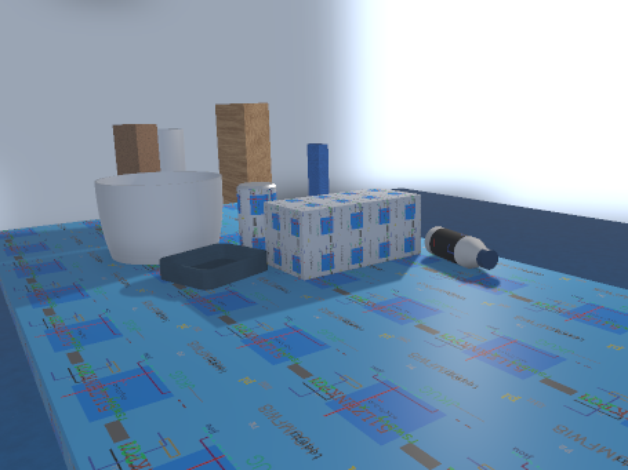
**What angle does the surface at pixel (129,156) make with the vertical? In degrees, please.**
0 degrees

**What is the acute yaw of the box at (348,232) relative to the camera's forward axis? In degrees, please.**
57 degrees

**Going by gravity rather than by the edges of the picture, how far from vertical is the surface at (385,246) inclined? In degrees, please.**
0 degrees

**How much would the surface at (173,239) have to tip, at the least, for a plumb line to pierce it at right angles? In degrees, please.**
81 degrees

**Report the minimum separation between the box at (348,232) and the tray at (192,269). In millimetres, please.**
10 mm

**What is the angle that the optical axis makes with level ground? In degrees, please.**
13 degrees

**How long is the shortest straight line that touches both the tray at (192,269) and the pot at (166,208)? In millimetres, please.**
29 mm

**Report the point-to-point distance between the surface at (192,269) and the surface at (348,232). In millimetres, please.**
233 mm

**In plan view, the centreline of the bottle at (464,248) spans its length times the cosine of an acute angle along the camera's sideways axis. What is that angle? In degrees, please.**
69 degrees

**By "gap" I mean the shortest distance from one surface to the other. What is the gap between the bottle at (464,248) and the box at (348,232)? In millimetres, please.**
14 mm

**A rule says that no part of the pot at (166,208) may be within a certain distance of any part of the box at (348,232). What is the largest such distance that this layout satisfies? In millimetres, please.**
112 mm

